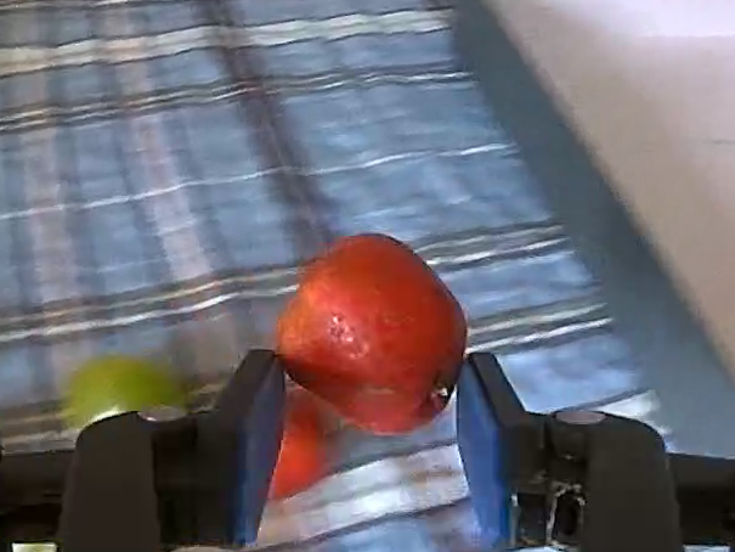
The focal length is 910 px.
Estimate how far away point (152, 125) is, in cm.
32.7
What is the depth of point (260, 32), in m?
0.384
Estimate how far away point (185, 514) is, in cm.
9.9
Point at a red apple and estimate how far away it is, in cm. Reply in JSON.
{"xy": [371, 330], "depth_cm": 14.4}
